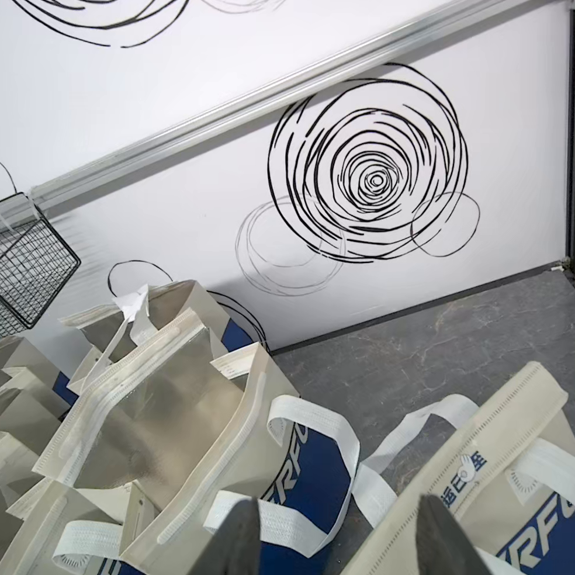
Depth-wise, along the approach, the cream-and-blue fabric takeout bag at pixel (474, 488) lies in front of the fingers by 11.3 cm.
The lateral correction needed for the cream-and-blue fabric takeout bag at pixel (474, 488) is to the right.
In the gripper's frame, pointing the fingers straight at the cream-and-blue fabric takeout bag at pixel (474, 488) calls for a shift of 8.7 cm right and 13.4 cm down.
